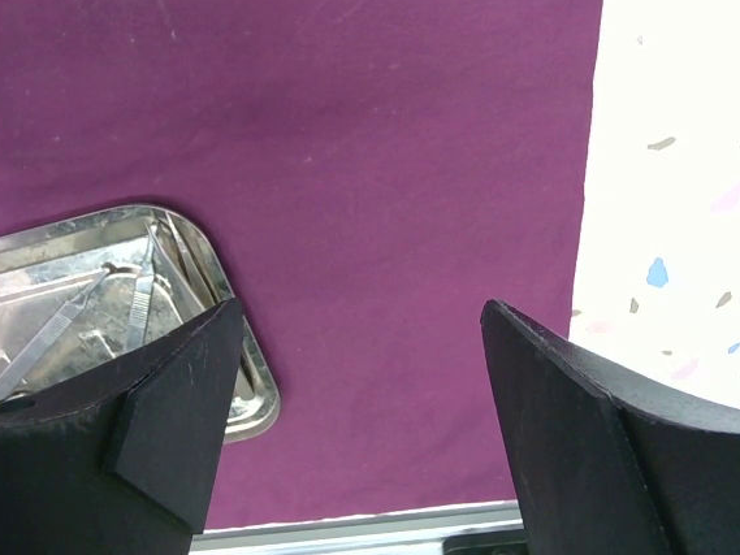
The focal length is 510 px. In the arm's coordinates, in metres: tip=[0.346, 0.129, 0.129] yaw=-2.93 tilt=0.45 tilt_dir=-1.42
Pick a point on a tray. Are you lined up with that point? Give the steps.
Tray: pixel (5, 285)
Spot straight below the gripper: (357, 191)
Offset right in the image ~ -0.187 m
Offset up in the image ~ -0.049 m
Image right, in the arm's axes = (cos(yaw), sin(yaw)) = (cos(-2.93), sin(-2.93)) = (-0.978, -0.210)
Image up, in the arm's axes = (-sin(yaw), cos(yaw)) = (0.210, -0.978)
Move = offset right * image right + offset up * image up = -0.187 * (-0.978, -0.210) + (-0.049) * (0.210, -0.978) = (0.173, 0.087) m
New position = tip + move = (0.346, 0.129) + (0.173, 0.087) = (0.519, 0.216) m
Distance to move = sqrt(0.173**2 + 0.087**2) = 0.194 m
Lined up (within 0.02 m)? 0.194 >= 0.02, so no
